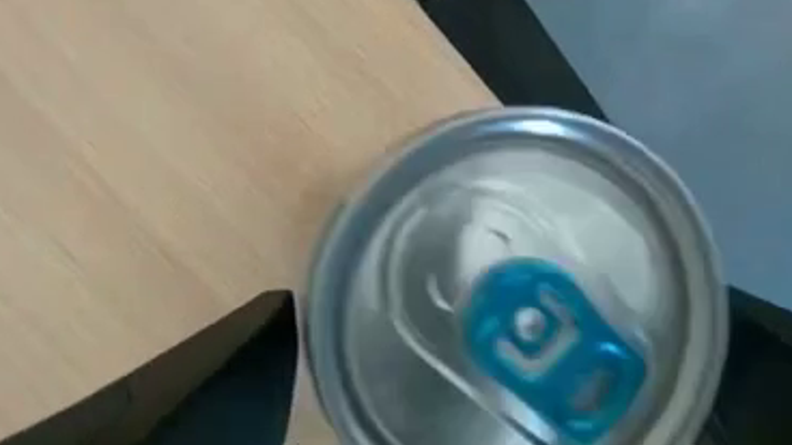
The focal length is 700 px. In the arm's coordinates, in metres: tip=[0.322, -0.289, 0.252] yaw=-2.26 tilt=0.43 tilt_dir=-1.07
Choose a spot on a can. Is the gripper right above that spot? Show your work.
Can: pixel (515, 310)
Where the gripper would land: (511, 330)
Gap right in the picture ≈ -0.002 m
Gap up in the picture ≈ 0.004 m
Picture right, in the arm's axes = (cos(yaw), sin(yaw)) = (cos(-2.26), sin(-2.26)) = (-0.636, -0.772)
Picture up, in the arm's axes = (-sin(yaw), cos(yaw)) = (0.772, -0.636)
Move = gap right * picture right + gap up * picture up = -0.002 * (-0.636, -0.772) + 0.004 * (0.772, -0.636) = (0.004, -0.001) m
Goal = tip + move = (0.322, -0.289) + (0.004, -0.001) = (0.326, -0.290) m
Distance to move = sqrt(0.004^2 + (-0.001)^2) = 0.004 m
Lined up (within 0.02 m)? 0.004 < 0.02, so yes
